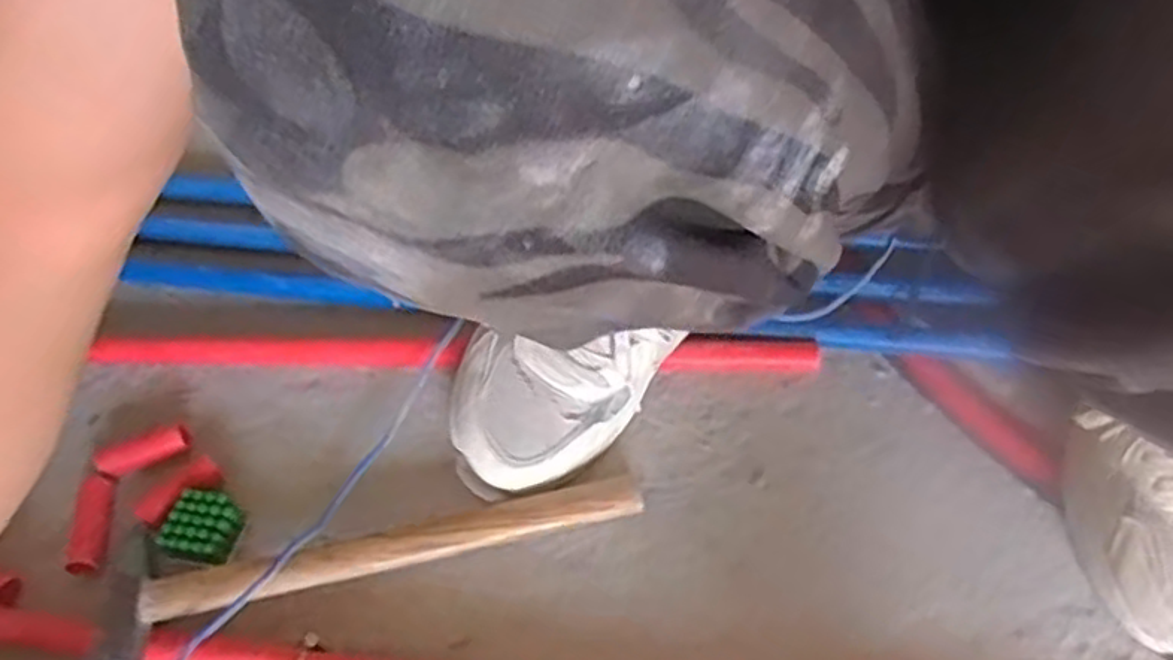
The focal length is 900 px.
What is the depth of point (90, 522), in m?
0.550
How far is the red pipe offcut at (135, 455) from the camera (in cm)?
58.3
